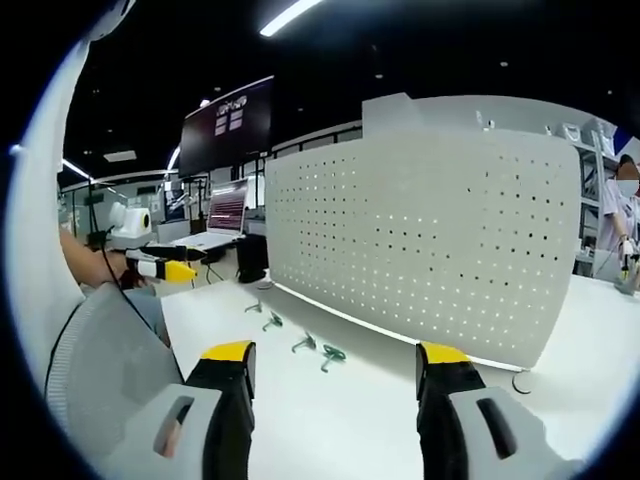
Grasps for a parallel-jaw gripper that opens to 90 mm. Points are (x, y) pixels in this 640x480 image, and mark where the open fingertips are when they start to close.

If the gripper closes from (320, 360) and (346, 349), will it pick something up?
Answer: Yes

